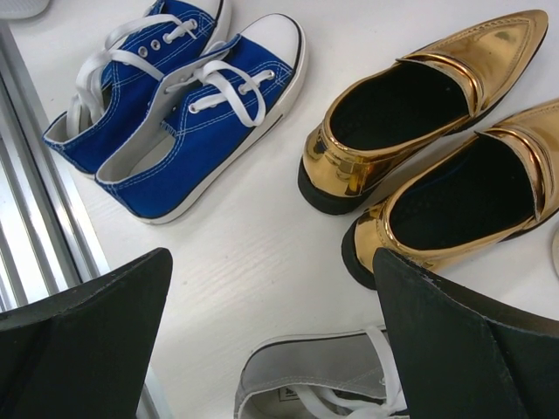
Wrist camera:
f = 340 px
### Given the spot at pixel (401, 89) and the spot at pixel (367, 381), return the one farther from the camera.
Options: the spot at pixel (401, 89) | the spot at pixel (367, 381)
the spot at pixel (401, 89)

